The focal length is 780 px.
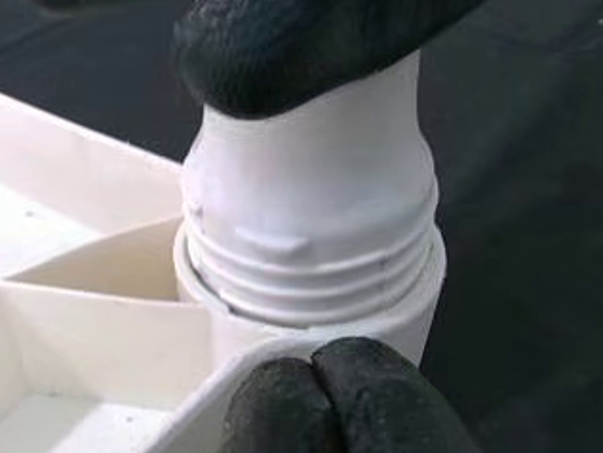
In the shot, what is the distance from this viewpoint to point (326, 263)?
14.2 cm

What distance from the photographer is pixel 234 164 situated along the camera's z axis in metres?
0.138

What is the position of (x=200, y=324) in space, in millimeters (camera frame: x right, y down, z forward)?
(-21, 20, 159)

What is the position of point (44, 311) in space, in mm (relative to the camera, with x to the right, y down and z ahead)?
(-58, 19, 172)

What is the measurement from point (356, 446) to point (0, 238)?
7.31 inches

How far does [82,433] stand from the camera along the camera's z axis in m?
0.181

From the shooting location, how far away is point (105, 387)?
0.602 ft

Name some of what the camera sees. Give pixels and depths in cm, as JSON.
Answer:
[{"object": "socket", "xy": [314, 284], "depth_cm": 14.4}]

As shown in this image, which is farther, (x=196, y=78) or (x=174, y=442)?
(x=174, y=442)

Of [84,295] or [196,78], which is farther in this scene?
[84,295]

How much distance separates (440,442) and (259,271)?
0.256 ft

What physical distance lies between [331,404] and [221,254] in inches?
2.84

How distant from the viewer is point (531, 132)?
0.301 metres

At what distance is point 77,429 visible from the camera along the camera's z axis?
18.3 centimetres

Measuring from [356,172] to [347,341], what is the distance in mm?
49

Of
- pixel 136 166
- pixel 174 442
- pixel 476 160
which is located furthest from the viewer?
pixel 476 160

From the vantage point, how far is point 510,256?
247 mm

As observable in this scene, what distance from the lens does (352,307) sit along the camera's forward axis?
0.147 m
